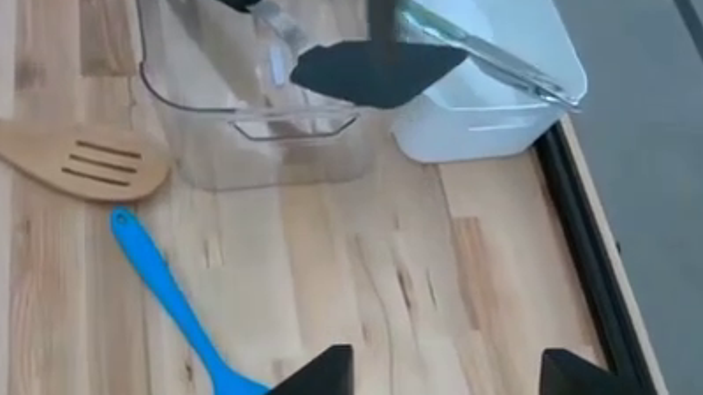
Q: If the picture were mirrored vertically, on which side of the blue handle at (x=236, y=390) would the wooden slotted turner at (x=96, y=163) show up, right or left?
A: left
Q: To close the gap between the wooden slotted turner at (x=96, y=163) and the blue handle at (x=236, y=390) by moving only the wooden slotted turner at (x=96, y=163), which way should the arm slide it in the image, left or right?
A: right
